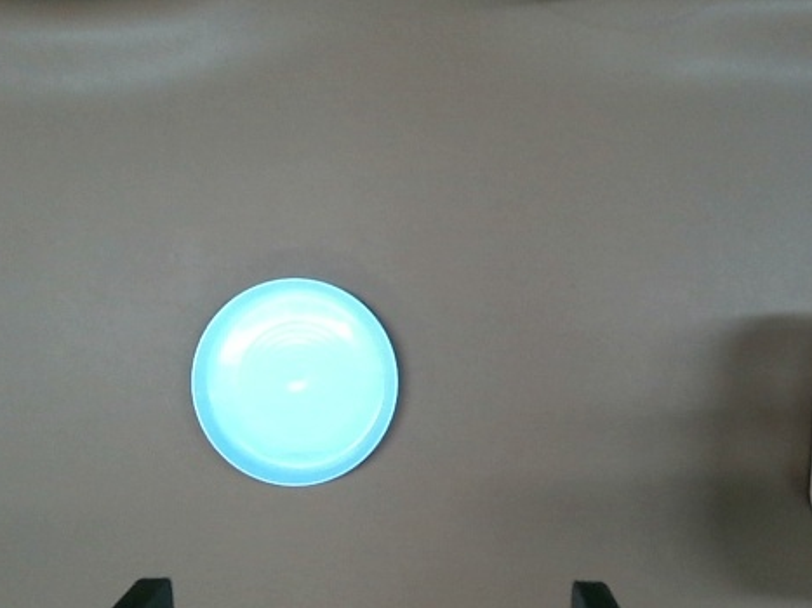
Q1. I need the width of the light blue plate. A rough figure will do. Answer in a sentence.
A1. I'd say 19cm.

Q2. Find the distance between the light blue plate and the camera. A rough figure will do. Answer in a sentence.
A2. It's about 61cm away.

